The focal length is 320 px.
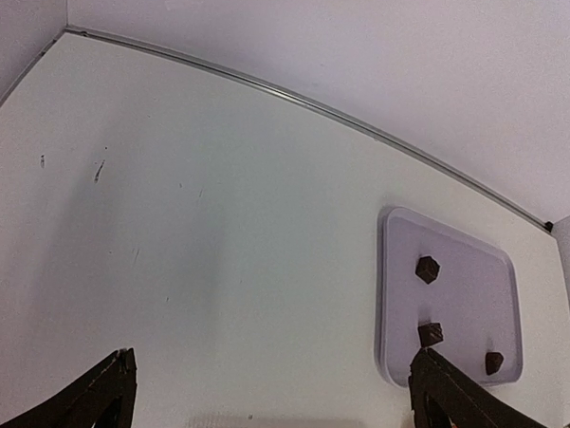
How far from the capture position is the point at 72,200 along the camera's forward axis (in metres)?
0.248

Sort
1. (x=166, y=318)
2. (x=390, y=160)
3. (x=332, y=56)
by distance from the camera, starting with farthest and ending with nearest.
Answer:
(x=390, y=160) > (x=332, y=56) > (x=166, y=318)

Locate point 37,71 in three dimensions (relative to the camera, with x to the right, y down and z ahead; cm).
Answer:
(-29.6, -17.0, 28.1)

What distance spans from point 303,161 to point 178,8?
0.839 feet

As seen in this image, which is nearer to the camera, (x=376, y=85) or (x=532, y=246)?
(x=376, y=85)

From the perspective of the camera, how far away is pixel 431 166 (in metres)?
0.488

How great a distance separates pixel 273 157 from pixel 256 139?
0.028 metres

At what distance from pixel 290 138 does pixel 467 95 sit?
281 millimetres

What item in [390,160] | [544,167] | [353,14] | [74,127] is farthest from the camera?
[544,167]

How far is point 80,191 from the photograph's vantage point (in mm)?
255

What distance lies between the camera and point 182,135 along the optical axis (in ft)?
1.068

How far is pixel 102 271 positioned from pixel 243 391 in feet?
0.505

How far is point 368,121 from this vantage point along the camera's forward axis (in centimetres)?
48.0

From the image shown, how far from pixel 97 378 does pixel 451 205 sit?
51.1 centimetres

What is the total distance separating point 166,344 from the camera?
234mm

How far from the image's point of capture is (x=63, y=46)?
30.8 centimetres

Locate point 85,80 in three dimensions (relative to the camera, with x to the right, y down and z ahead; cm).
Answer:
(-23.1, -15.5, 30.4)

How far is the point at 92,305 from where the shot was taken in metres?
0.222

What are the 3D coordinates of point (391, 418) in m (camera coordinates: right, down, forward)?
(0.112, 0.213, 0.280)

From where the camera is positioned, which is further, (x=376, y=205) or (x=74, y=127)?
(x=376, y=205)

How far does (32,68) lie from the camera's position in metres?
0.279

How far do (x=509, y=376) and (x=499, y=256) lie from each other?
202mm
